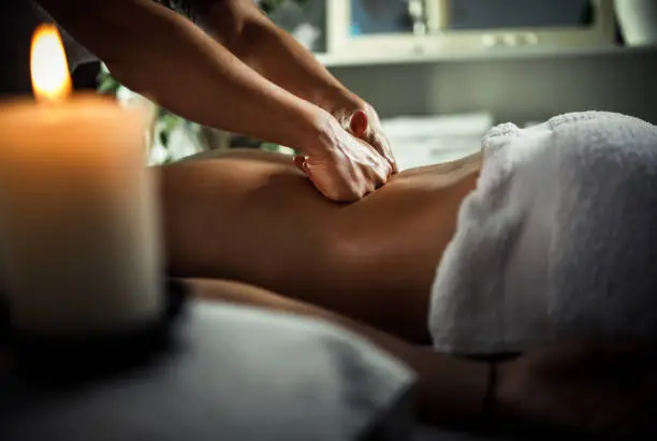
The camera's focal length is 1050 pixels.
The estimate for the length of the dark wristband is 0.07 meters.
